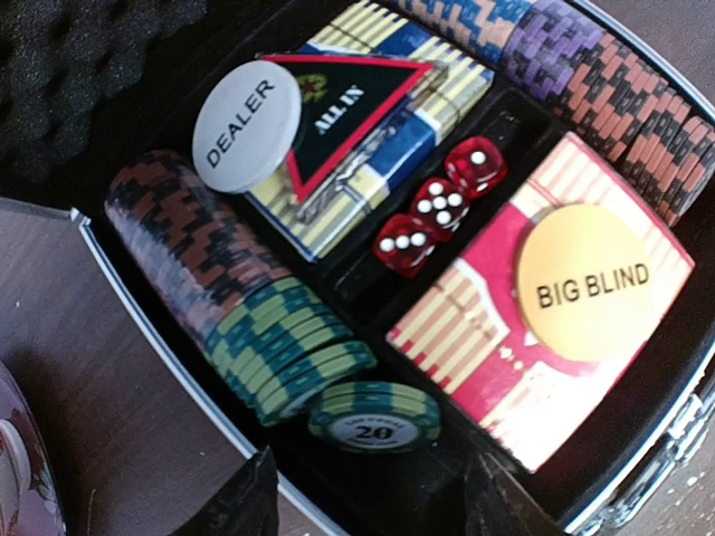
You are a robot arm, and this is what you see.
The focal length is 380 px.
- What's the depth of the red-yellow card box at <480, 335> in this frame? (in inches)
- 4.1 inches
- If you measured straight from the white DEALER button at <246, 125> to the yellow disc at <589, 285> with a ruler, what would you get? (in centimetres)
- 11.7 centimetres
